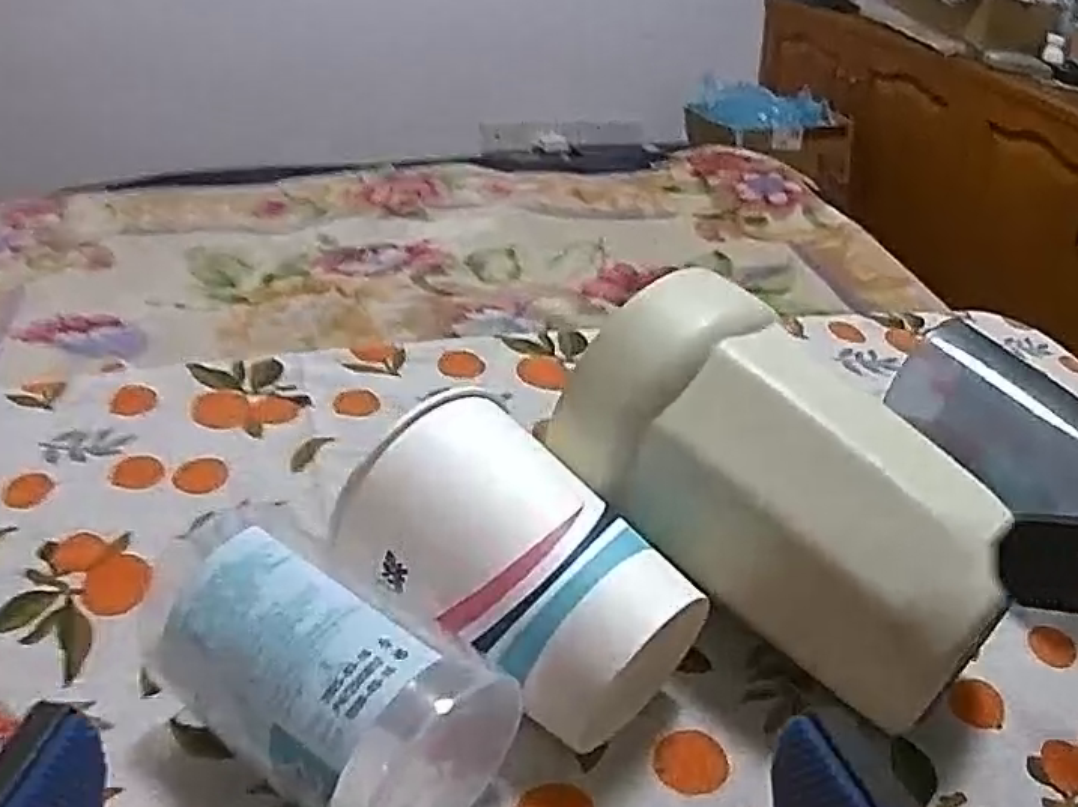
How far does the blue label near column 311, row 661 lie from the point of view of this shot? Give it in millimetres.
191 millimetres.
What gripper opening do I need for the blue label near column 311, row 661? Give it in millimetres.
37 millimetres.
